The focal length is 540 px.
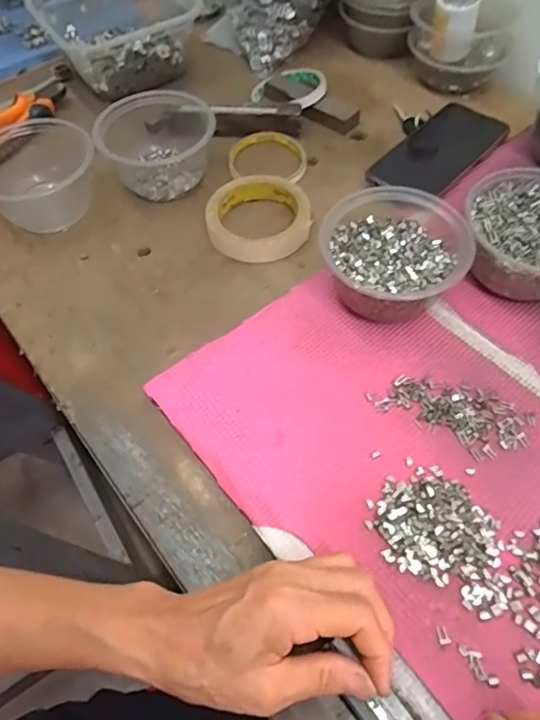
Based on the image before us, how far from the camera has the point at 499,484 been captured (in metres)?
0.366

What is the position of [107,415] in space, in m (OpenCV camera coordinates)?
(-0.127, 0.043, 0.417)

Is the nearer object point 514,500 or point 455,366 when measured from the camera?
point 514,500

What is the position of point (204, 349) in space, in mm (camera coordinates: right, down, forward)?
(-53, -9, 438)

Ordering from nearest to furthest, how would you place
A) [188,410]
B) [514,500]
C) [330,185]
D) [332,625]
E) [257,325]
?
1. [332,625]
2. [514,500]
3. [188,410]
4. [257,325]
5. [330,185]

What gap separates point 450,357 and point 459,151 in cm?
37.8

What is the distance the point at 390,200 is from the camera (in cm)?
44.9

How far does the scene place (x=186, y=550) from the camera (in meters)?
0.361

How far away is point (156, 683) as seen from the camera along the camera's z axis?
0.271 meters

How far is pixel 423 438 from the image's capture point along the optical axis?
15.23 inches

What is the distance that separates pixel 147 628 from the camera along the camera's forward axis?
0.919ft

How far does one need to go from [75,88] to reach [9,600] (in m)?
0.601

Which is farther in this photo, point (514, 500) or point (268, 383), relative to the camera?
point (268, 383)

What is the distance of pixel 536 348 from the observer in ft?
1.403

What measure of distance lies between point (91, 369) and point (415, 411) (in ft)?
0.852

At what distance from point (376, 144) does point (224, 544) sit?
1.466ft

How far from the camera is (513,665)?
1.013 feet

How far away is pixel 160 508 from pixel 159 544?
24mm

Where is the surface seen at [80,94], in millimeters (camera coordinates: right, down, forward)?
(-231, -325, 656)

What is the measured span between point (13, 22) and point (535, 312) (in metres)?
0.752

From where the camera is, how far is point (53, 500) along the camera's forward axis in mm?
1108

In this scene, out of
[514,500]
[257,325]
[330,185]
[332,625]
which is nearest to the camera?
[332,625]

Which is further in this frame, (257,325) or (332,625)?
(257,325)
